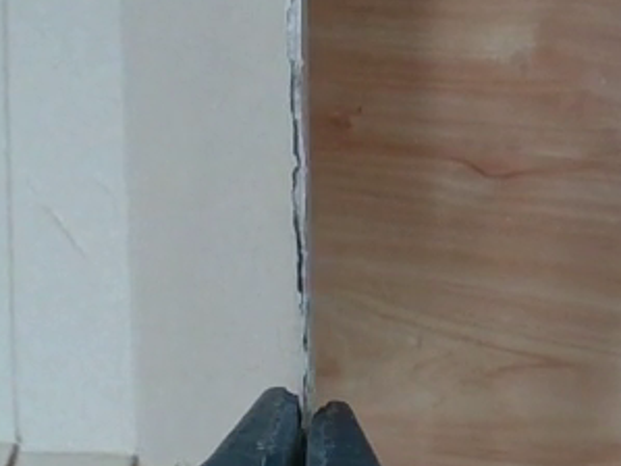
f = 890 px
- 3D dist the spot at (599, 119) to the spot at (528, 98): 0.025 metres.
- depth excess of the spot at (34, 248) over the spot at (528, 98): 0.065 metres.
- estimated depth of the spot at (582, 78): 0.302 metres.
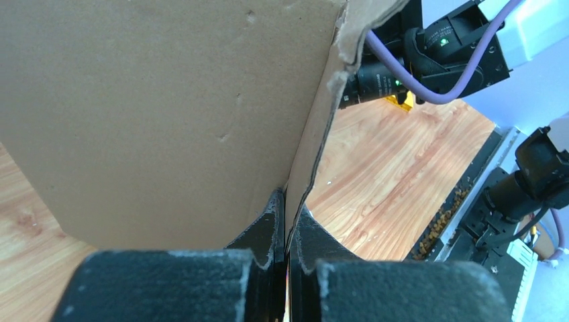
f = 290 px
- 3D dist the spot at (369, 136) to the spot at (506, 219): 0.250 metres.
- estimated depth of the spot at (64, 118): 0.165 metres.
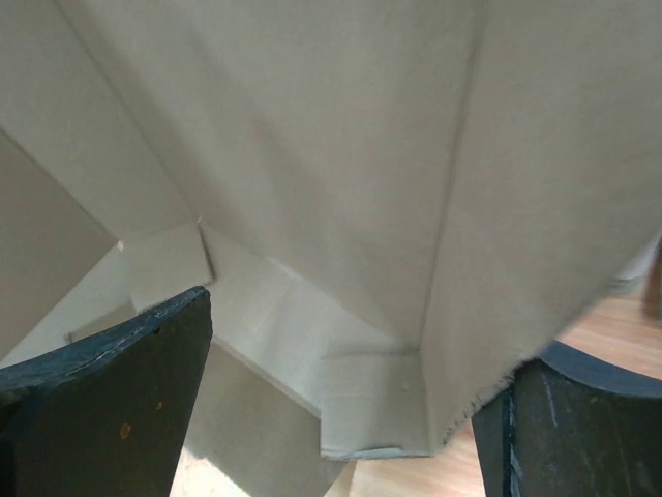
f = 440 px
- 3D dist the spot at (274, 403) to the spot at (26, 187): 0.186 metres.
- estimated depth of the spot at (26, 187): 0.251 metres.
